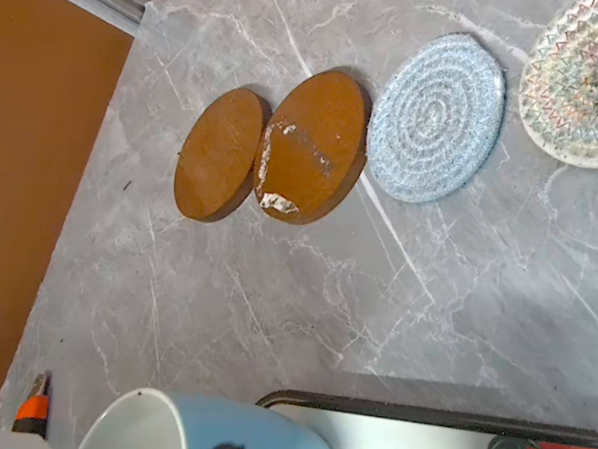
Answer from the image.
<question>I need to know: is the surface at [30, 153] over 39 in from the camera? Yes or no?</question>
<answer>No.</answer>
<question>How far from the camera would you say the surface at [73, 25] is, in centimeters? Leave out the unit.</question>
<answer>77.7</answer>
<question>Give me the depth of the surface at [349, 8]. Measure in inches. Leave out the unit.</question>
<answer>18.0</answer>
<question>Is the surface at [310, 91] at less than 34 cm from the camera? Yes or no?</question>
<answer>No.</answer>
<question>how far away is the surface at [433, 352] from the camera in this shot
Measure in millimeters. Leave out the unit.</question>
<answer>309</answer>
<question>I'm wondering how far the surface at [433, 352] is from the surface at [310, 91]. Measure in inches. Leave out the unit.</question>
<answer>8.5</answer>
